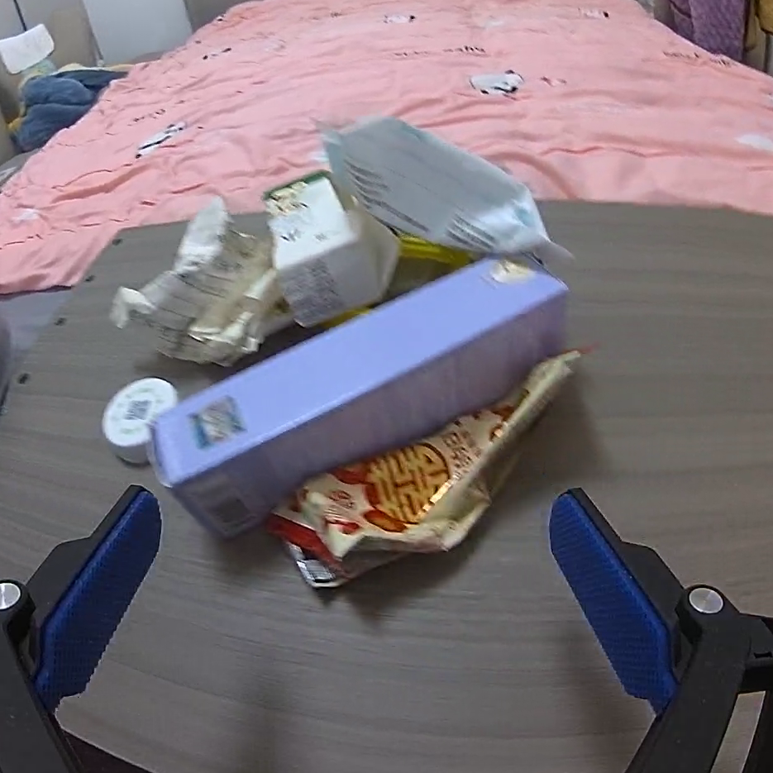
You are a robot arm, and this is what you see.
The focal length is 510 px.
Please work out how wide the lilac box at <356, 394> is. 47 millimetres
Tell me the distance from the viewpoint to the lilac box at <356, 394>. 153 millimetres
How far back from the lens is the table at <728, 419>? 165 millimetres
